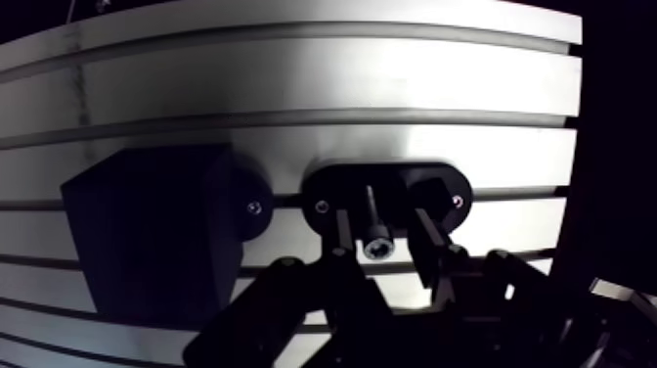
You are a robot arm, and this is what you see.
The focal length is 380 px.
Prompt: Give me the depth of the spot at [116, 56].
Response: About 19.7 centimeters from the camera.

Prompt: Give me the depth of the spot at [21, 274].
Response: About 24.8 centimeters from the camera.

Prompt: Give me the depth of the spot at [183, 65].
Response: About 19.9 centimeters from the camera.

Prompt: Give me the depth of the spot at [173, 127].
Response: About 21.5 centimeters from the camera.

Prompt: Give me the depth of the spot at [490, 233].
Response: About 23.6 centimeters from the camera.

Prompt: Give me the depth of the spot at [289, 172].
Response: About 22.1 centimeters from the camera.

